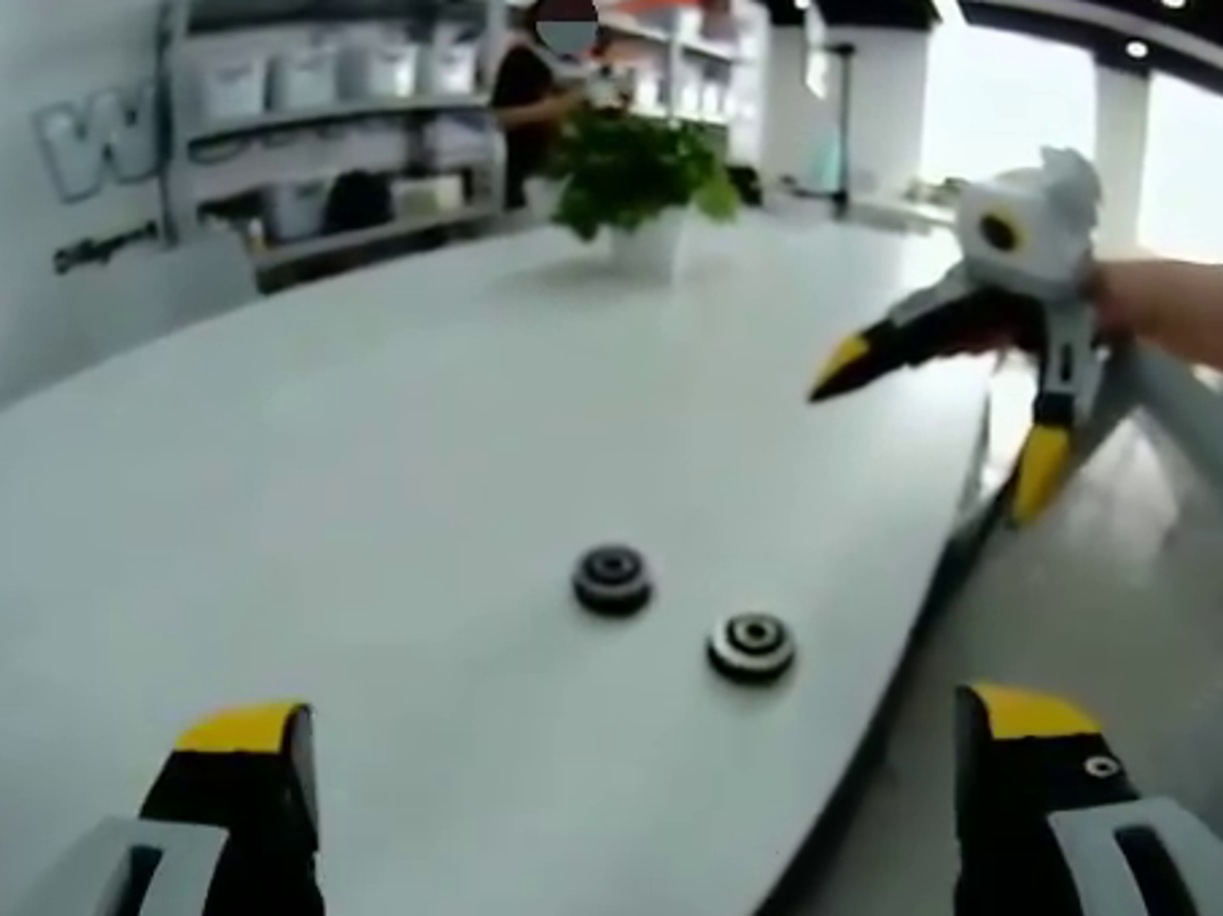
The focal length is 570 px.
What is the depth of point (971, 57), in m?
3.401
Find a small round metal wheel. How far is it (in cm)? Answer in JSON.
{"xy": [610, 583], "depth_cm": 29.9}
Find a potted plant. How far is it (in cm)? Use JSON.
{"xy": [634, 173], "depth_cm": 85.0}
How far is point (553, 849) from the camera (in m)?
0.183
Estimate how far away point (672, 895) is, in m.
0.166
